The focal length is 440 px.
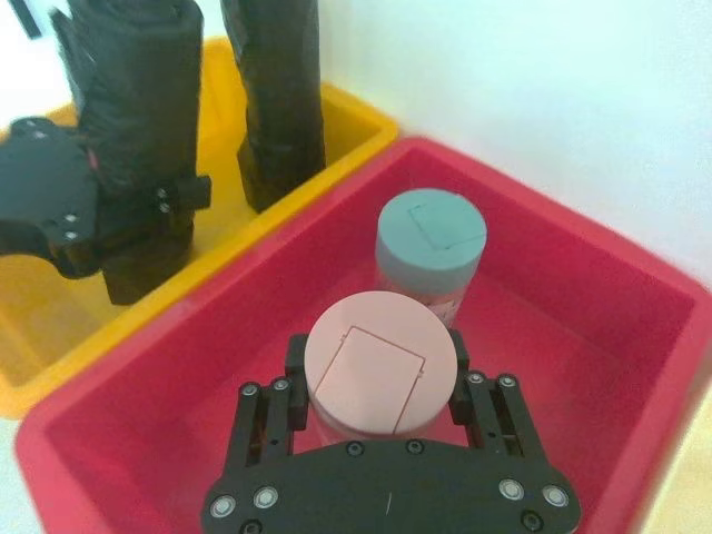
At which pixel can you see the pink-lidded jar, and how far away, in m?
(381,352), 0.150 m

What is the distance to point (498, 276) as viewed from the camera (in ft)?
0.894

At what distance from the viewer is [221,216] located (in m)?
0.316

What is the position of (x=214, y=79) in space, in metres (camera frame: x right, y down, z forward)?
(-0.113, -0.147, 0.341)

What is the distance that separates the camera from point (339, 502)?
96 mm

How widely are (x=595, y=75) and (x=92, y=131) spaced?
215 millimetres

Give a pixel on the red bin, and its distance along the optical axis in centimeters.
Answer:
(566, 333), 25.5 centimeters

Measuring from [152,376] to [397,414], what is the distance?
112mm

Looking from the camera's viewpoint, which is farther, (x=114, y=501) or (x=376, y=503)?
(x=114, y=501)

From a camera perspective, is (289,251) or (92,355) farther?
(289,251)

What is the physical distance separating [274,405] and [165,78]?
0.131 m

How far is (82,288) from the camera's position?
27.4 cm

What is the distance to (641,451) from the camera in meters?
0.153

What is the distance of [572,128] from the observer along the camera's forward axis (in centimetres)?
20.7

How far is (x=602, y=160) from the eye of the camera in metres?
0.207

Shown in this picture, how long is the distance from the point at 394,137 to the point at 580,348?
0.165 metres

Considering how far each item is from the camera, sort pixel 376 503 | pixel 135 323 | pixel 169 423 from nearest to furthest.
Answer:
pixel 376 503
pixel 135 323
pixel 169 423

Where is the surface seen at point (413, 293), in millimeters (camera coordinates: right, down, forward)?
(25, 12, 201)

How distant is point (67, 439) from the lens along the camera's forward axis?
0.160 m
